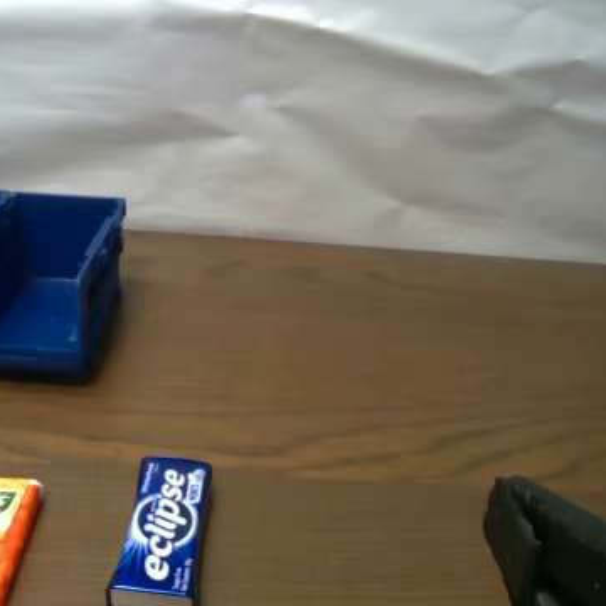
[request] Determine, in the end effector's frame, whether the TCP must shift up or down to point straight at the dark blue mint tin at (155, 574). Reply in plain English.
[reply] In the tool frame, pointing straight at the dark blue mint tin at (155, 574) requires the gripper to move down.
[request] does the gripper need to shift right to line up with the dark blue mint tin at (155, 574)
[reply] no
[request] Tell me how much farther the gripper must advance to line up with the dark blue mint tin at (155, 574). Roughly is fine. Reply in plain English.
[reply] Only counting the approach direction, the dark blue mint tin at (155, 574) is forward of the fingertip plane by 0.08 metres.
